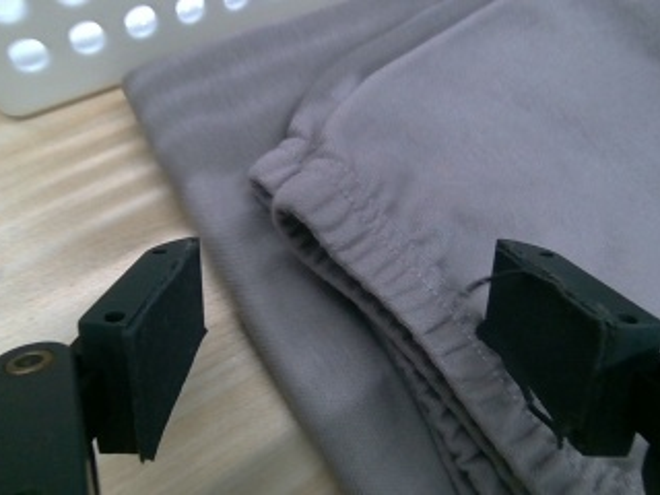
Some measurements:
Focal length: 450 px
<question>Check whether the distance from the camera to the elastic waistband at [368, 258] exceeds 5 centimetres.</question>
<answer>yes</answer>
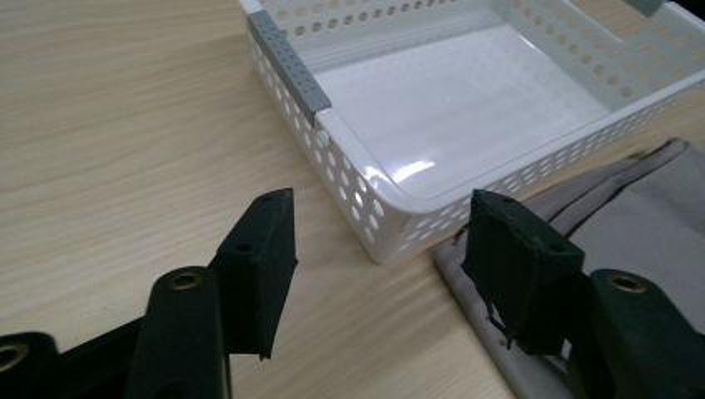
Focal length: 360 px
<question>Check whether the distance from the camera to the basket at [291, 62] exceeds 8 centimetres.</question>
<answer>yes</answer>
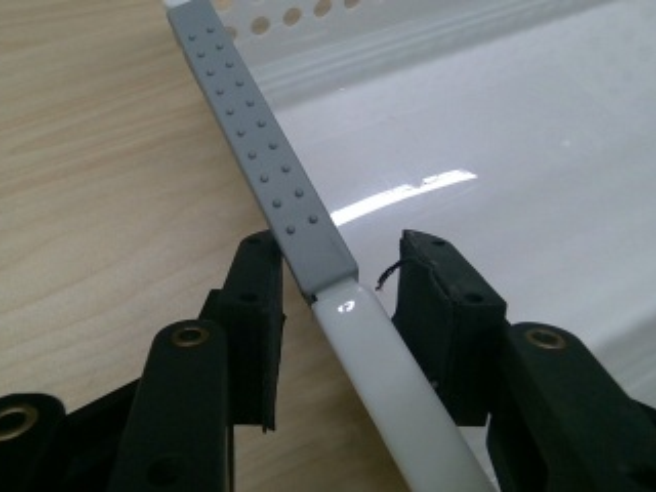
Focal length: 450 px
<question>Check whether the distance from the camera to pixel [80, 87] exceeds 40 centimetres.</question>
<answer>no</answer>
